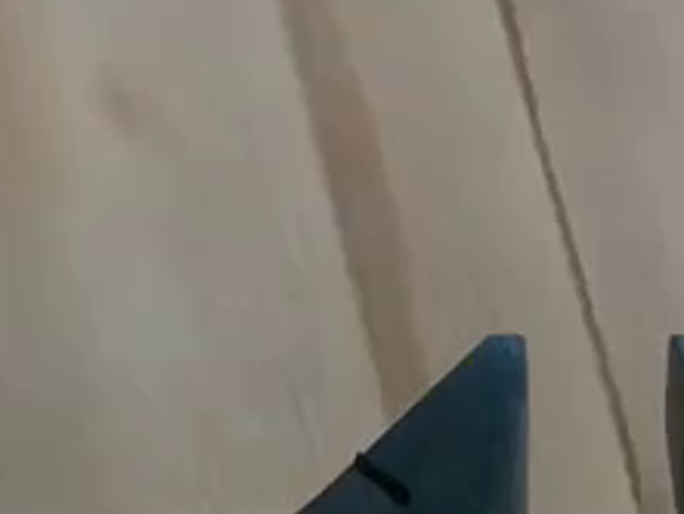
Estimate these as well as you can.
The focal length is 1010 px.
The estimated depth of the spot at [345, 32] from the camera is 20.7 cm.
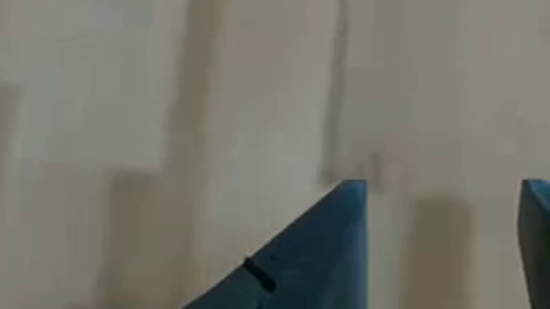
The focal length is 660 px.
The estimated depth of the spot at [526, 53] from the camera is 17.9 cm.
